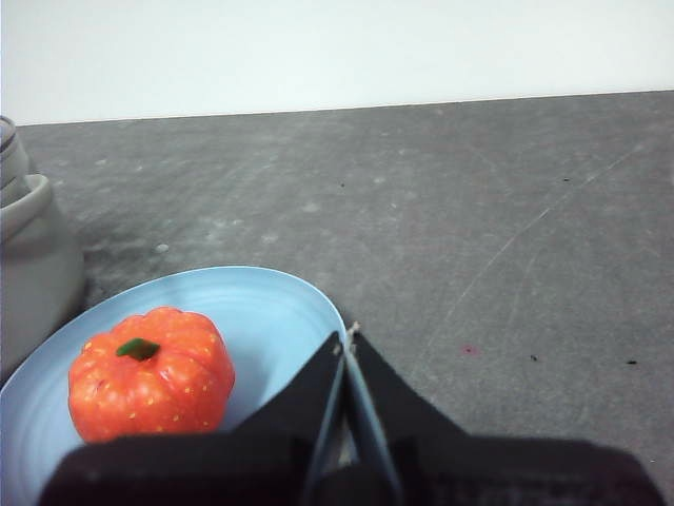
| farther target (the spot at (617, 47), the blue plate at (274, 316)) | The spot at (617, 47). |
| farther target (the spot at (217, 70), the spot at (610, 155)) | The spot at (217, 70). |
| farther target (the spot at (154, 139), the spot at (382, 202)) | The spot at (154, 139). |
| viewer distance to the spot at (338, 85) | 75.0 centimetres. |
